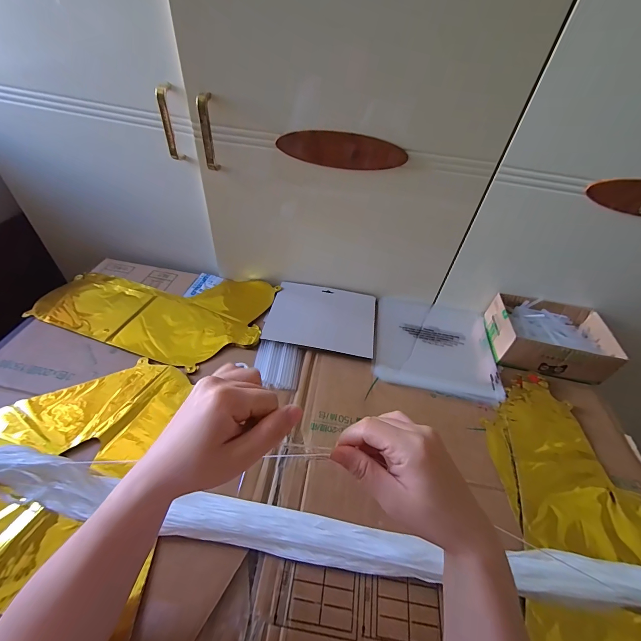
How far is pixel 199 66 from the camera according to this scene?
461 mm

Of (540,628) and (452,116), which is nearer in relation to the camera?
(540,628)

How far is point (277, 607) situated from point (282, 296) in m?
0.457

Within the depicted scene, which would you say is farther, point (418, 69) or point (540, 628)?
point (418, 69)

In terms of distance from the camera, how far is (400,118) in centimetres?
69.6

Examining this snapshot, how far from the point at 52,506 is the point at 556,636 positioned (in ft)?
1.783

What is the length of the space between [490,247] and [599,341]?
25.7 centimetres

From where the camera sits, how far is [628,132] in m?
0.512

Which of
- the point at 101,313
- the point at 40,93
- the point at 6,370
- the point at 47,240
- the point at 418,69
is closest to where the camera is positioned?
the point at 6,370

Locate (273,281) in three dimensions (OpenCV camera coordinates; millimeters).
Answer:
(-101, -84, 670)

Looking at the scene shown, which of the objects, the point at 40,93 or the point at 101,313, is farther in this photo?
the point at 40,93

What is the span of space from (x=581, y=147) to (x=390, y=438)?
2.189 feet

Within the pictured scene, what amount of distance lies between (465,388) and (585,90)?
0.552 metres

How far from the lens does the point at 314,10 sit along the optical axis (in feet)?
1.826

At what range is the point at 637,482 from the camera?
0.436 meters

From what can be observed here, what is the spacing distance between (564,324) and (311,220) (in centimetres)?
54.7

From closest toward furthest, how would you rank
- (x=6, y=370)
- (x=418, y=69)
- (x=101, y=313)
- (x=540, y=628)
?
(x=540, y=628) → (x=6, y=370) → (x=101, y=313) → (x=418, y=69)

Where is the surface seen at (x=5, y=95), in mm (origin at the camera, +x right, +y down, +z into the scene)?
(-673, -481, 670)

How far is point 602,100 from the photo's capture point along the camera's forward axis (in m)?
0.520

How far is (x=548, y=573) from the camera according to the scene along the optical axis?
32.5 cm

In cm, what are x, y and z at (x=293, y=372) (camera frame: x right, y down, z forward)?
(-4.4, 8.4, 50.7)

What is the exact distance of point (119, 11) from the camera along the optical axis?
892mm

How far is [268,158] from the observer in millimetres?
567
